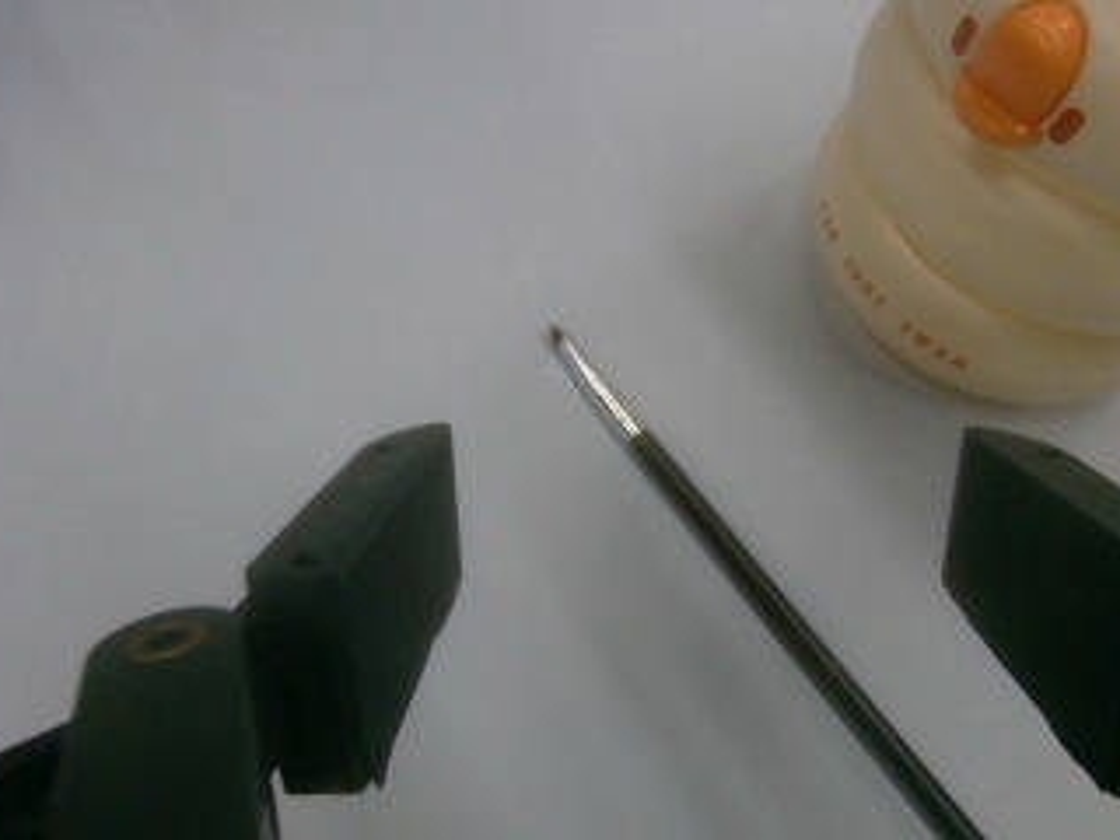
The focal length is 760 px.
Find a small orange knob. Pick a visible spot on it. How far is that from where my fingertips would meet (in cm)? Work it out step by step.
Where the fingertips would meet: pixel (692, 464), depth ≈ 11.2 cm
Small orange knob: pixel (1016, 78), depth ≈ 11.9 cm
Forward = object depth - fingertip depth = 11.9 - 11.2 = 0.7 cm
Right of the fingertips ≈ 5.2 cm
Down from the fingertips ≈ -6.0 cm
Total distance = sqrt(forward^2 + right^2 + down^2) = sqrt(0.7^2 + 5.2^2 + (-6.0)^2) = 8.0 cm
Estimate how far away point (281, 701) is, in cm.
6.8
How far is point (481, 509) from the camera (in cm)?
17.3
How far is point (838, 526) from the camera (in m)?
0.177
